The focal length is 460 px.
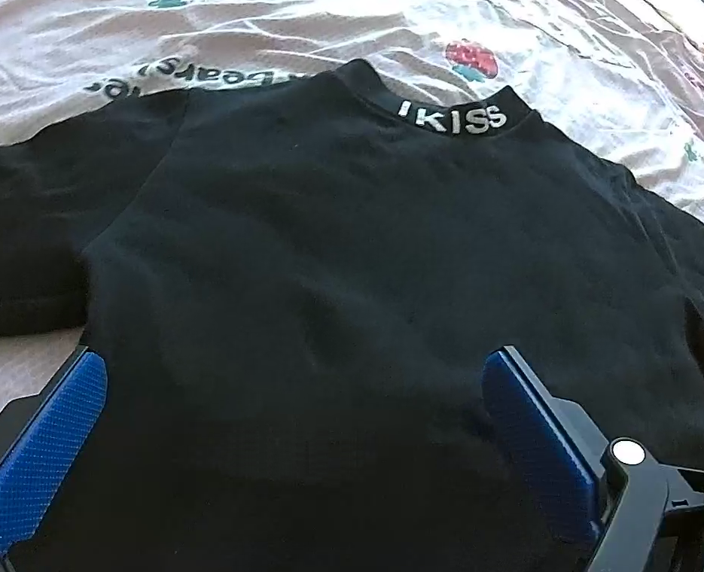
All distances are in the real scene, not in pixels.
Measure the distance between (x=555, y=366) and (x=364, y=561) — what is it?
14.5 centimetres

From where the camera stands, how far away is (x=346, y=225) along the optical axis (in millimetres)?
255

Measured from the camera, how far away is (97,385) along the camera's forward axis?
10.6cm

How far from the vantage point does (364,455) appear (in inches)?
7.34

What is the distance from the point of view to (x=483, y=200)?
0.29 m

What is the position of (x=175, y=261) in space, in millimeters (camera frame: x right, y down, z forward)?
(-84, -11, 211)

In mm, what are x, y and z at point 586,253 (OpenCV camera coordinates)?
(163, -18, 291)

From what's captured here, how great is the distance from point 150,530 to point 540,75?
19.42 inches

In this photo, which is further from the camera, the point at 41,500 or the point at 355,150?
the point at 355,150

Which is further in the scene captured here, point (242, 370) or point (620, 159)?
point (620, 159)

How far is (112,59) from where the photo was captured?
288 millimetres

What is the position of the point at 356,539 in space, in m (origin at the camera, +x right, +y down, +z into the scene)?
(0.005, 0.102, 0.167)

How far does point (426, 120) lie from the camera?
12.47 inches

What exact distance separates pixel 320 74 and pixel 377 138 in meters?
0.06

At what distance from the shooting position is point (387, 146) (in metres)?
0.29

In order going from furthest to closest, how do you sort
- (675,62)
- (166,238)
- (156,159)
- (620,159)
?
1. (675,62)
2. (620,159)
3. (156,159)
4. (166,238)

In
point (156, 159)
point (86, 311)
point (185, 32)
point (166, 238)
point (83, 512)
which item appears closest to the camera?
point (83, 512)

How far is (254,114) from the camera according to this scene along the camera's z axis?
0.28 metres

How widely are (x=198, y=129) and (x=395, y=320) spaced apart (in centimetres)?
16.1

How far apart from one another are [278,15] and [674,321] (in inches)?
15.70

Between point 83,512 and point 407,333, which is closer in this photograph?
point 83,512

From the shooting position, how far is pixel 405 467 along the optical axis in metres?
0.19

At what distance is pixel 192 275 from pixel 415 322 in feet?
0.37
